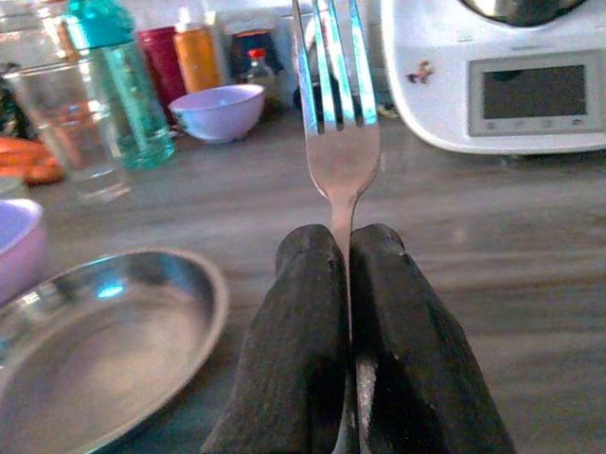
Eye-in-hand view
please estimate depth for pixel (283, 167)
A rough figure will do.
Approximately 45 centimetres.
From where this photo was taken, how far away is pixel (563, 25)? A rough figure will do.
Approximately 37 centimetres.
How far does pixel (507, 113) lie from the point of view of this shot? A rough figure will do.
Approximately 37 centimetres.
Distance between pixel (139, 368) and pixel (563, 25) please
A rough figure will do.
Approximately 47 centimetres.
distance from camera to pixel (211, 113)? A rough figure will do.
Approximately 51 centimetres.
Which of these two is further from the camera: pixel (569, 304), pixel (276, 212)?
Pixel (276, 212).
